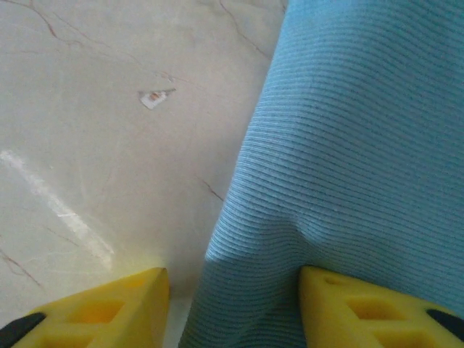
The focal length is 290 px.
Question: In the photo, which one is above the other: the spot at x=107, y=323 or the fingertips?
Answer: the fingertips

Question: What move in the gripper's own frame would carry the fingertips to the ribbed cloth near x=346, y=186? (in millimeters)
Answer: right by 33 / up by 33 / forward by 5

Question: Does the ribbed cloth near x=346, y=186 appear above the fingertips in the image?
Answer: yes

